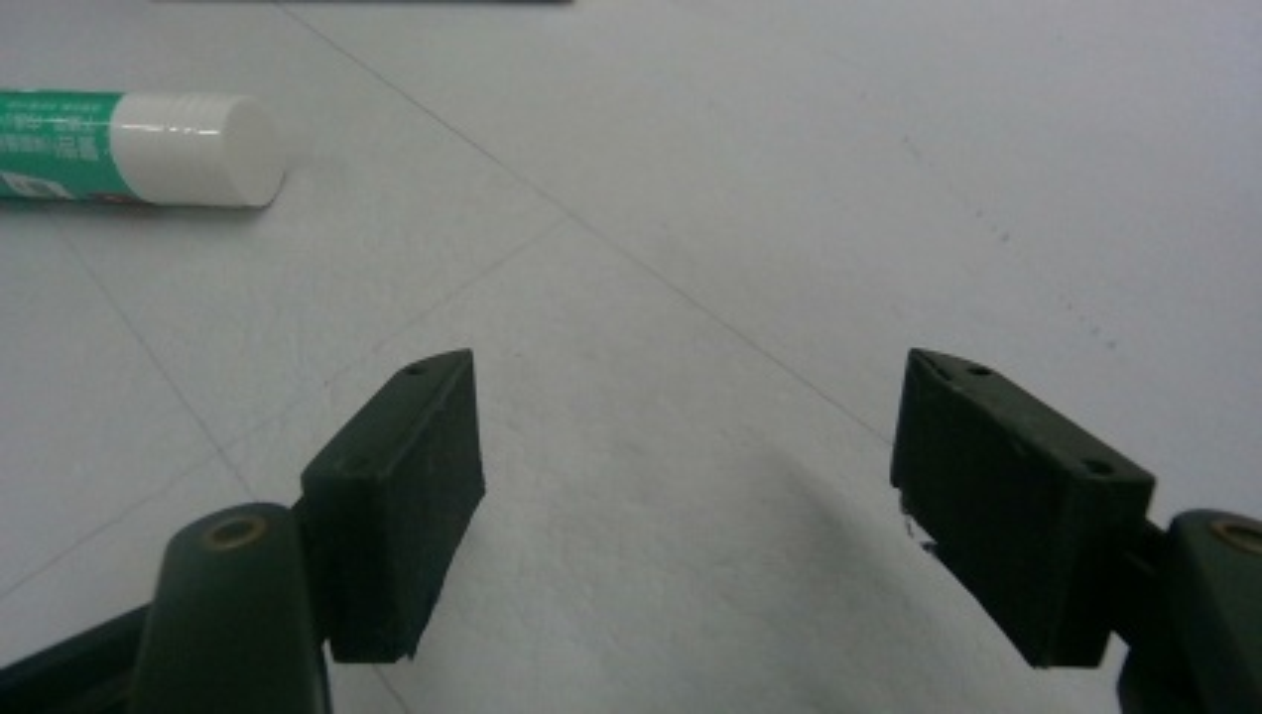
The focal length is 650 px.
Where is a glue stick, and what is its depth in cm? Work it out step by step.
Pixel: (168, 150)
Edges: (140, 202), (142, 95)
Size in pixels = √((142 − 140)² + (202 − 95)²) = 107 px
Real size ≈ 2.4 cm
Distance = focal length × real size ÷ size in pixels = 650 × 2.4 ÷ 107 = 14.6 cm
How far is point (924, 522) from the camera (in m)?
0.091
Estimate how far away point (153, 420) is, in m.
0.126
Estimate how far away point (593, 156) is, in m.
0.174
